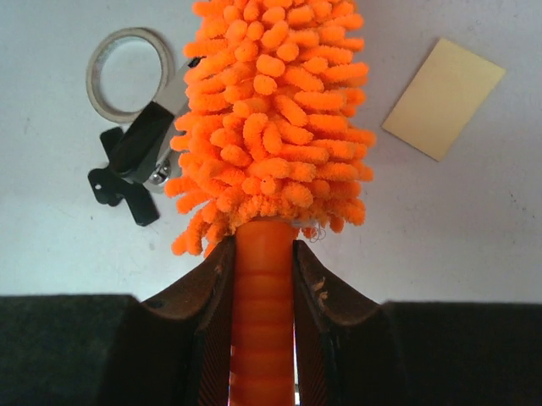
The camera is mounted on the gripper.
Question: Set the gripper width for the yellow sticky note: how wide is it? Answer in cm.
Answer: roughly 5.1 cm

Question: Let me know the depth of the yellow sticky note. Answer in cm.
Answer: roughly 24.6 cm

